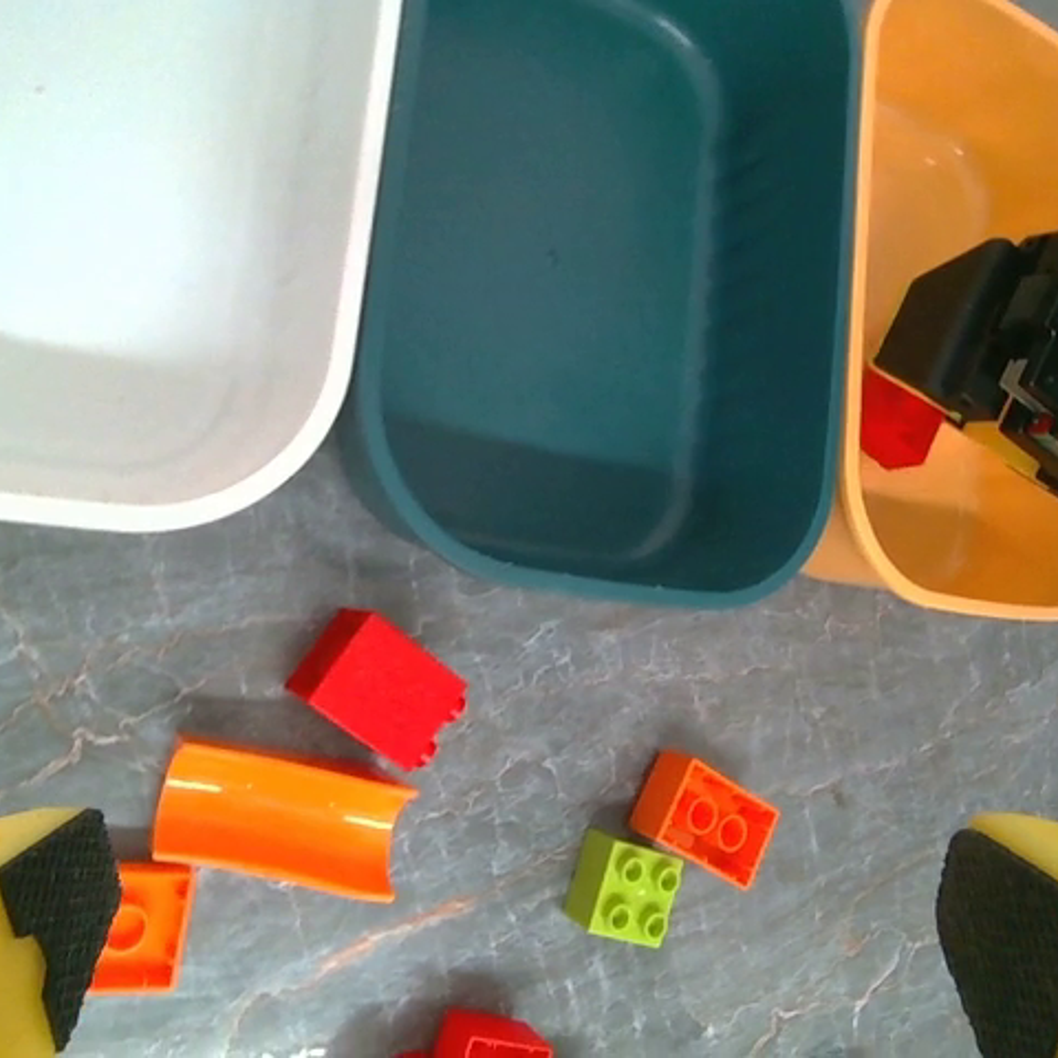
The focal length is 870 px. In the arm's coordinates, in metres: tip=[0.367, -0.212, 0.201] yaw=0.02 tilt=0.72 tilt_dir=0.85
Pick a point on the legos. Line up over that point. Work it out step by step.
Legos: pixel (704, 814)
Spot straight below the gripper: (215, 682)
Offset right in the picture ≈ 0.167 m
Offset up in the picture ≈ -0.057 m
Picture right, in the arm's axes = (cos(yaw), sin(yaw)) = (cos(0.02), sin(0.02)) = (1.000, 0.020)
Picture up, in the arm's axes = (-sin(yaw), cos(yaw)) = (-0.020, 1.000)
Move = offset right × picture right + offset up × picture up = 0.167 × (1.000, 0.020) + (-0.057) × (-0.020, 1.000) = (0.168, -0.054) m
Goal = tip + move = (0.367, -0.212) + (0.168, -0.054) = (0.535, -0.266) m
Length of the move = √(0.168² + (-0.054)²) = 0.176 m
Lined up before the move (within 0.02 m)? 0.176 ≥ 0.02, so no
